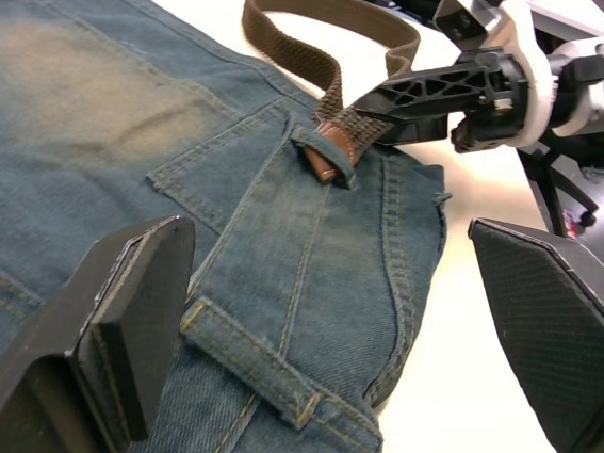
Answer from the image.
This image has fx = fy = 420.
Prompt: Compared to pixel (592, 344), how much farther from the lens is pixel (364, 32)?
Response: 40.4 centimeters

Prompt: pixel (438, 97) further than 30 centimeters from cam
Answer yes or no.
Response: No

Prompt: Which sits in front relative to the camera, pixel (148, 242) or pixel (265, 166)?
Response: Pixel (148, 242)

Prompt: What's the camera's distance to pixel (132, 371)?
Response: 6.3 centimeters

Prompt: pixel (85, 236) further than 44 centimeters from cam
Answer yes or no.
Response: No

